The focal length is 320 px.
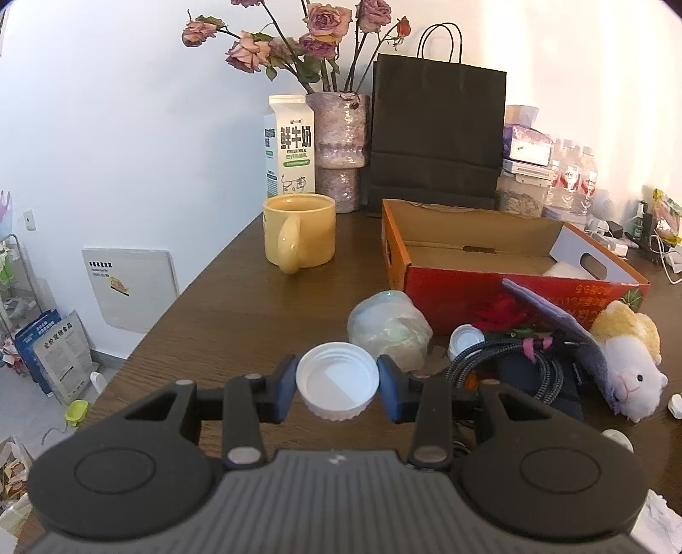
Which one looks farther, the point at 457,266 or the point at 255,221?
the point at 255,221

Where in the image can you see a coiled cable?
[482,375]

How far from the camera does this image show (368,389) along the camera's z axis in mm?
127

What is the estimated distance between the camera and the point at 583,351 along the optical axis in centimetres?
18.8

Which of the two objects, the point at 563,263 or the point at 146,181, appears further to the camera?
the point at 146,181

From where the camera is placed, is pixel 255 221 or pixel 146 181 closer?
pixel 255 221

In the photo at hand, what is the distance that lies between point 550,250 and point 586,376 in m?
0.324

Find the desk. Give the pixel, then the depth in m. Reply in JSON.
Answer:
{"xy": [239, 307], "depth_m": 0.328}

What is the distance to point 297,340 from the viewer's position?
286mm

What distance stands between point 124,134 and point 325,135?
619 millimetres

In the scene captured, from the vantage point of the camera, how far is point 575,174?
579mm

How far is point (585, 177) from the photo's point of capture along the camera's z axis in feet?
1.894

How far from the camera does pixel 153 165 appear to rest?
722 millimetres

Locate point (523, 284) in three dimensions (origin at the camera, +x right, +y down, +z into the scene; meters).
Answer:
(0.167, 0.000, 0.254)

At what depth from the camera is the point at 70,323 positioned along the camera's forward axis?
3.280 ft

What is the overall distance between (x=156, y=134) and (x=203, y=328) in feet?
2.245

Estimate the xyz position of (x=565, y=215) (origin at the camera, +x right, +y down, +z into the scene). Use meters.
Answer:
(0.489, -0.148, 0.549)

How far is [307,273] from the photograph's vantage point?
39.7cm

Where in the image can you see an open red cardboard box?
(490, 264)

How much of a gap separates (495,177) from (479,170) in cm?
3.6
